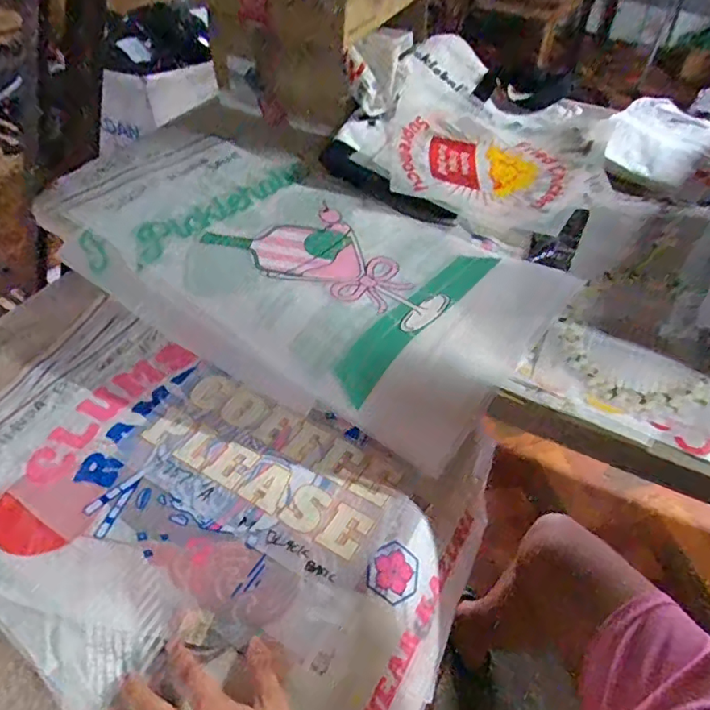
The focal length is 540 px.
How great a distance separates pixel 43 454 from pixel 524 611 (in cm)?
83.9

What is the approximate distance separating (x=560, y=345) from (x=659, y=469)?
0.16 metres

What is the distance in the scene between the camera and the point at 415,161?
0.80m

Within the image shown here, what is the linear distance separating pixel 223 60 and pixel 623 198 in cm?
66.4

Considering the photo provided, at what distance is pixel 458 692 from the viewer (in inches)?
38.28

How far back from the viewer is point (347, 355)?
582mm

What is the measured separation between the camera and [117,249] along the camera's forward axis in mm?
711

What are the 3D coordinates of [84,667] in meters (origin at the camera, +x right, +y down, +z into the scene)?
(-0.230, 0.267, 0.464)

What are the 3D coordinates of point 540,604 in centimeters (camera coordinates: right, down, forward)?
(34.7, 46.7, 96.7)

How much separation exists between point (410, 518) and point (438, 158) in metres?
0.54

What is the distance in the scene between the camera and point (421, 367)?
0.56m

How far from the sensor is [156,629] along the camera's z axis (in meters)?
0.48

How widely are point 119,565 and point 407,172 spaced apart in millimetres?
609

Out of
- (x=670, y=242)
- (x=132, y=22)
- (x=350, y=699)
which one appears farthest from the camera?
(x=132, y=22)

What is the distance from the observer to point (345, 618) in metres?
0.48

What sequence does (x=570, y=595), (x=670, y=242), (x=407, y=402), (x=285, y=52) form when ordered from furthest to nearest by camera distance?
(x=570, y=595) > (x=285, y=52) > (x=670, y=242) > (x=407, y=402)

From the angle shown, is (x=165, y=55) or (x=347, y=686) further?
(x=165, y=55)

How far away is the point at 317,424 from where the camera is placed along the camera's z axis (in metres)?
0.63

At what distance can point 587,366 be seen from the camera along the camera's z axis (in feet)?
1.80

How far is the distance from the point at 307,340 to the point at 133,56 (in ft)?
6.83

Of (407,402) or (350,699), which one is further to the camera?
(407,402)

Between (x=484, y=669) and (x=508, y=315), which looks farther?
(x=484, y=669)

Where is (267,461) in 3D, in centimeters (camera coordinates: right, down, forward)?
(-9.5, 11.7, 59.7)
